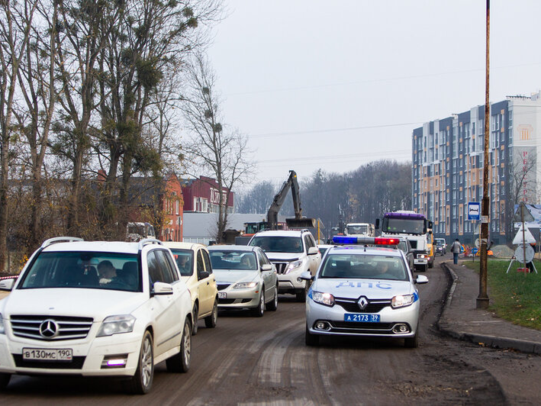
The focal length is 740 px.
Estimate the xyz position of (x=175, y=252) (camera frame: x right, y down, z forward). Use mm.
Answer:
(-1791, 932, 13981)

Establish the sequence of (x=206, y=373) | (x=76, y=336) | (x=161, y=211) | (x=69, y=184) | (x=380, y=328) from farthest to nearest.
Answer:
1. (x=161, y=211)
2. (x=69, y=184)
3. (x=380, y=328)
4. (x=206, y=373)
5. (x=76, y=336)

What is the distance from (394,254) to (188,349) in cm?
524

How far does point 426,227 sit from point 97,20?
23.5 meters

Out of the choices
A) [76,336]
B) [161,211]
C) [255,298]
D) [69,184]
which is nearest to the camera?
[76,336]

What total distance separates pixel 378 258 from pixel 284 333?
2.31 m

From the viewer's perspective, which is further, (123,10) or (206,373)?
(123,10)

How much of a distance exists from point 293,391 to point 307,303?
3891 mm

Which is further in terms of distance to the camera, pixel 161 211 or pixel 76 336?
pixel 161 211

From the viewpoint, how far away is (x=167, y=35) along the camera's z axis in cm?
3503

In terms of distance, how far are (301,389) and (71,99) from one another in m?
25.8

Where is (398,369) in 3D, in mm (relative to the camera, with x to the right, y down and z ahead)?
(1694, 2204, 9739)

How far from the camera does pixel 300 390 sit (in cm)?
819

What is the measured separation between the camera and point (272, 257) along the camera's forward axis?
21688 millimetres

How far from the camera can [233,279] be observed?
1685cm

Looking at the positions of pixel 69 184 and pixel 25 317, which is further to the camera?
pixel 69 184

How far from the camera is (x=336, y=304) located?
11.6 metres

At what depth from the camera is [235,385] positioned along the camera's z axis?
8448mm

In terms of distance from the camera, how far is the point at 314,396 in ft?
25.7

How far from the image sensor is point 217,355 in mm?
10927

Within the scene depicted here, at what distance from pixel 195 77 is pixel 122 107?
2226 centimetres

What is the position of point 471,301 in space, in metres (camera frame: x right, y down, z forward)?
(5.60, 2.74, 20.56)

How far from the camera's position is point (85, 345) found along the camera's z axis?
7196mm
